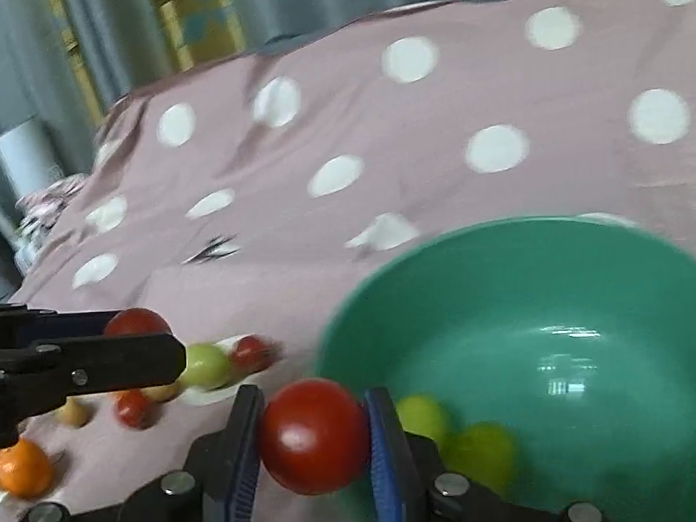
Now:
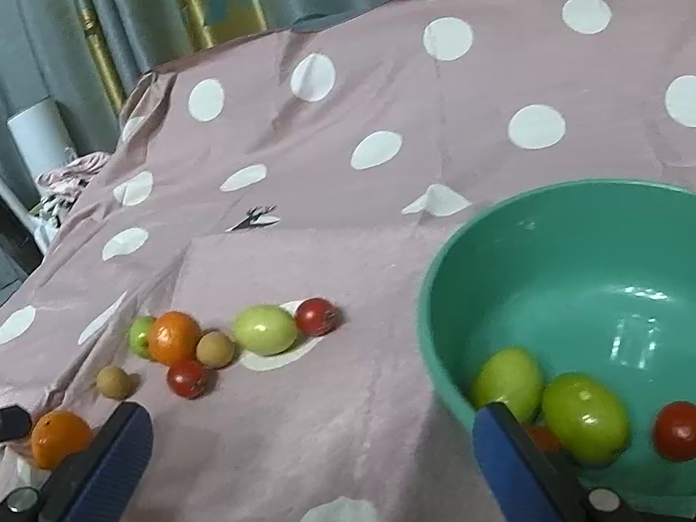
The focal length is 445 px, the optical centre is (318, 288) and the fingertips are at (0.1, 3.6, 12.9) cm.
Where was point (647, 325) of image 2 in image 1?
[577, 365]
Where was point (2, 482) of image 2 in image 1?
out of view
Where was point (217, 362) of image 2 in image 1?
[160, 396]
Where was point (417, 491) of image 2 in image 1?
out of view
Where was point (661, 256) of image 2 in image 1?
[596, 293]
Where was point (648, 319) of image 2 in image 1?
[579, 359]
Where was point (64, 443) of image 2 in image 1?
[23, 469]
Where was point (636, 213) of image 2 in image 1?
[570, 250]
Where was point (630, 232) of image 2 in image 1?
[563, 268]
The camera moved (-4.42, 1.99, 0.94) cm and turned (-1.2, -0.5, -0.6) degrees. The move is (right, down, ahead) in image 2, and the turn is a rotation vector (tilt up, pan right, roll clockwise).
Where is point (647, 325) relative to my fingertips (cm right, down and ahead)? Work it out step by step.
Same point in image 1: (577, 365)
Lens distortion: too large to triangulate
Estimated depth: about 21.4 cm
Right of the camera: about 19.8 cm
Down from the camera: about 2.3 cm
Offset = (right, down, depth) - fingertips = (19.8, 2.3, 21.4) - (0.1, 3.6, 12.9) = (19.7, -1.3, 8.5) cm
Between the fingers? no
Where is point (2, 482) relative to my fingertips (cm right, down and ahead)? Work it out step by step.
Same point in image 1: out of view, so can't triangulate
Estimated depth: about 22.6 cm
Right of the camera: about -21.7 cm
Down from the camera: about 13.4 cm
Offset = (right, down, depth) - fingertips = (-21.7, 13.4, 22.6) - (0.1, 3.6, 12.9) = (-21.8, 9.8, 9.7) cm
Between the fingers? no
